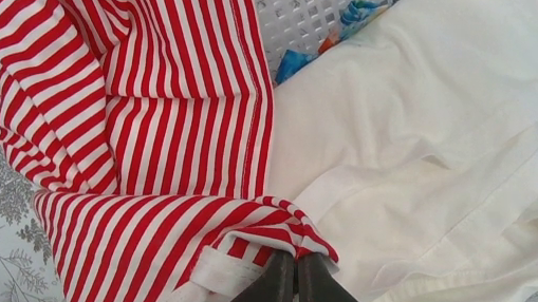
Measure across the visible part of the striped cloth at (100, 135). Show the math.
Physical size ≈ 15.3 cm
Opposite edges: (10, 165), (269, 81)
Size in the image = √((269 − 10)² + (165 − 81)²) = 272 px
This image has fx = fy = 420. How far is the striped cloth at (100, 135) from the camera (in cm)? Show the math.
Distance from the camera = focal length × physical size ÷ size in the image = 420 × 15.3 ÷ 272 = 23.6 cm
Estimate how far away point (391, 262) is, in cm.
27.8
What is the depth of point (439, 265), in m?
0.27
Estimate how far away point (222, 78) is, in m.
0.24
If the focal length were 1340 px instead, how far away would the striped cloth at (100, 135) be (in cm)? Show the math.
Distance from the camera = focal length × physical size ÷ size in the image = 1340 × 15.3 ÷ 272 = 75.4 cm
